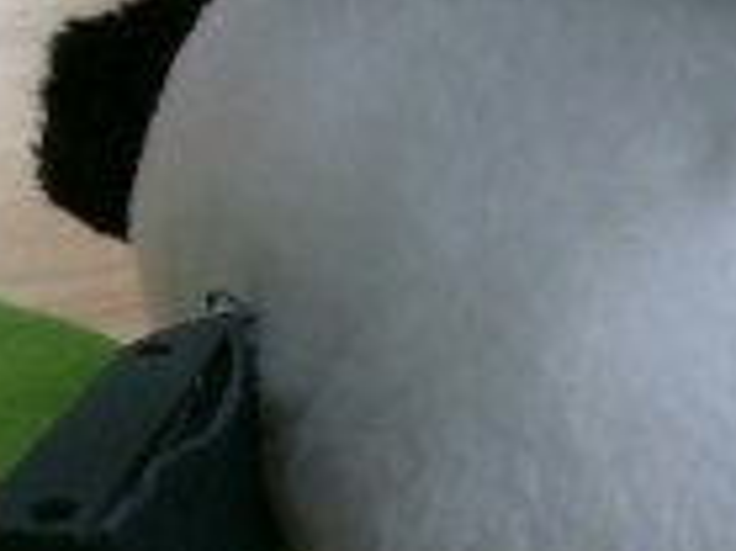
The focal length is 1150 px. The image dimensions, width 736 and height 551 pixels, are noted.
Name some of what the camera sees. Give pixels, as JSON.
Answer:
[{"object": "green leaf", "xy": [2, 362]}]

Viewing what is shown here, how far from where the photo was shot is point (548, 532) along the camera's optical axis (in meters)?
0.08

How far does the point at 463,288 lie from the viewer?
0.284 feet

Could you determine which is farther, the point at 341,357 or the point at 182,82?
the point at 182,82

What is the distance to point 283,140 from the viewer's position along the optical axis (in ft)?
0.32

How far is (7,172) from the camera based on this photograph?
0.21m

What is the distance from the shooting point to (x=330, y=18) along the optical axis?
0.322ft

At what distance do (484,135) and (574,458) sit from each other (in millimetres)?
29

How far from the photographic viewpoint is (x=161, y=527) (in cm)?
7.5

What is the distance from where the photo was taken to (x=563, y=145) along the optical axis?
9.7 cm

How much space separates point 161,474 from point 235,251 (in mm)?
30

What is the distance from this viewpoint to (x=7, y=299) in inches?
7.38

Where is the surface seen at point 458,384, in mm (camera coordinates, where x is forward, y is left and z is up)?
(82, -7, -8)

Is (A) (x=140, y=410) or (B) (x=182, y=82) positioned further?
(B) (x=182, y=82)

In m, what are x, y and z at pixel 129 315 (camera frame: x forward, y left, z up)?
(0.191, 0.038, -0.007)

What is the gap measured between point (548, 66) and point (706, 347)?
0.096ft
